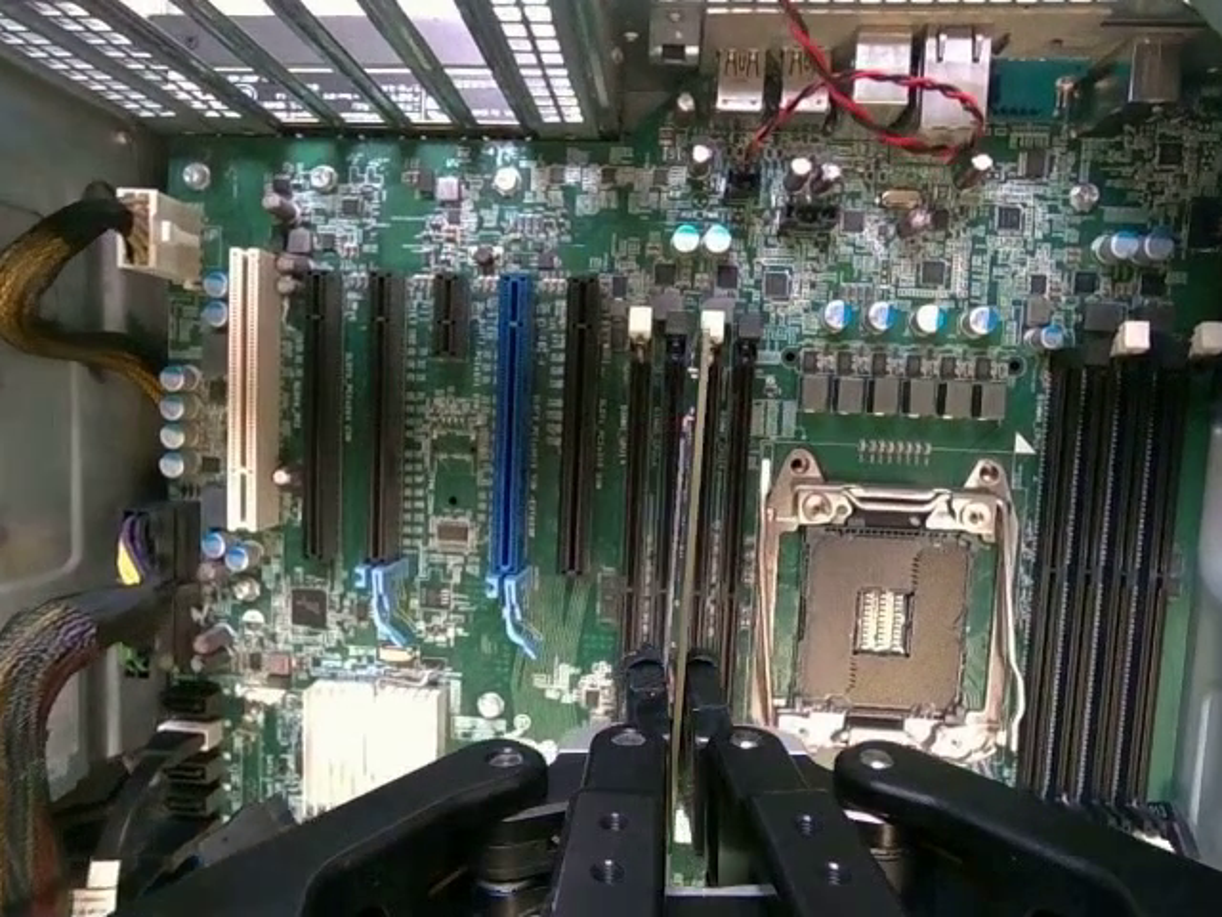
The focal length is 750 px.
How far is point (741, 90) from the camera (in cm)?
20.7
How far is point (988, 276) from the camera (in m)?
0.221
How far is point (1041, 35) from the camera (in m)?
0.192
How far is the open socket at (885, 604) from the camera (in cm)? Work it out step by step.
Physical span ≈ 7.5 cm
Endpoints: (759, 598), (1014, 612)
Apparent span = √((1014 − 759)² + (612 − 598)²) = 255 px
Depth = focal length × physical span ÷ apparent span = 750 × 7.5 ÷ 255 = 22.1 cm
